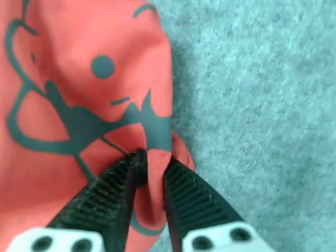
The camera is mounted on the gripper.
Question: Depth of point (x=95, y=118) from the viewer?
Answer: about 120 mm

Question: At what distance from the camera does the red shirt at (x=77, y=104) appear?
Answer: about 118 mm

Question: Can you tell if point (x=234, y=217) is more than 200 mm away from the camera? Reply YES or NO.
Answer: NO

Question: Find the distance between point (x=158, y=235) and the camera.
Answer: about 126 mm

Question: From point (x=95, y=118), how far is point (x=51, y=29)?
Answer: about 44 mm

